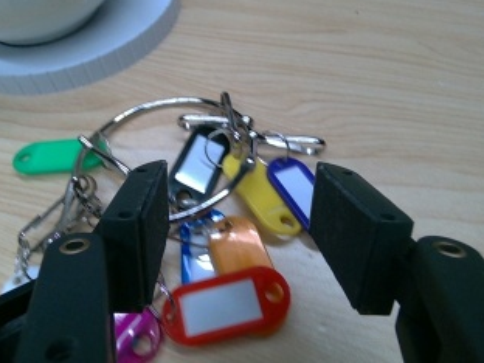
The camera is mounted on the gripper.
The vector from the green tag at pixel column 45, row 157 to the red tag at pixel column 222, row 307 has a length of 0.114 m.
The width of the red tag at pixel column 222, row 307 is 0.021 m.
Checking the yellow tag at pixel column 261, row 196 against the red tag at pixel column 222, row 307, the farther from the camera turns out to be the yellow tag.
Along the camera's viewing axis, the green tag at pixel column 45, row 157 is 0.168 m out.
